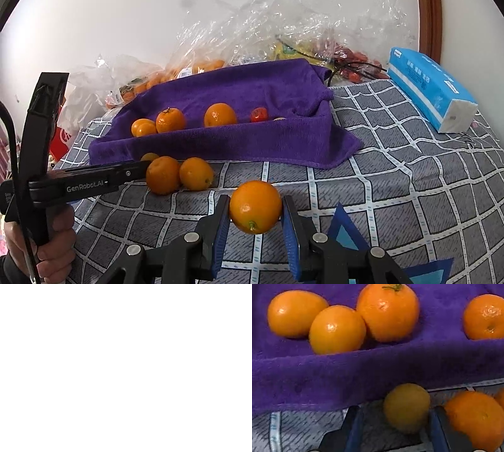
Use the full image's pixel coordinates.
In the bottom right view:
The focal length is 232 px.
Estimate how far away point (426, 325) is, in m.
0.185
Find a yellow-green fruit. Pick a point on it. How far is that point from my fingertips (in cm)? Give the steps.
Where the fingertips would meet: at (395, 413), depth ≈ 13.1 cm
Yellow-green fruit: at (406, 407), depth ≈ 11.4 cm
Forward = object depth - fingertip depth = 11.4 - 13.1 = -1.7 cm
Right of the fingertips ≈ 0.6 cm
Down from the fingertips ≈ -0.7 cm
Distance = sqrt(forward^2 + right^2 + down^2) = sqrt((-1.7)^2 + 0.6^2 + (-0.7)^2) = 1.9 cm
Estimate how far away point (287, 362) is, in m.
0.101
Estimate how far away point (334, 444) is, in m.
0.086
